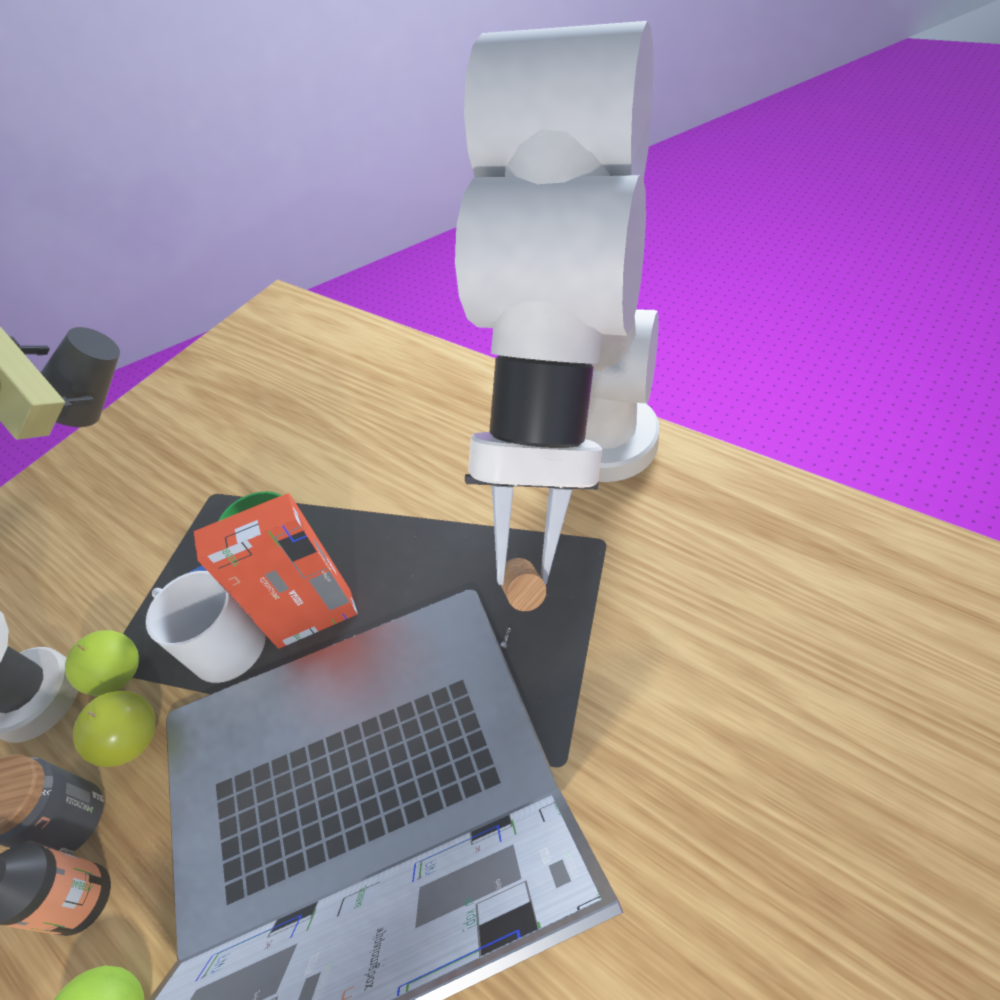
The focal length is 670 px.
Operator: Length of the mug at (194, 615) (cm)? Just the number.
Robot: 12.6
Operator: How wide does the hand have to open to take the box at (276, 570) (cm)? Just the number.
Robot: 10.3
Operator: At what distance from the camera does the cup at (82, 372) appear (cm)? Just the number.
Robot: 86.0
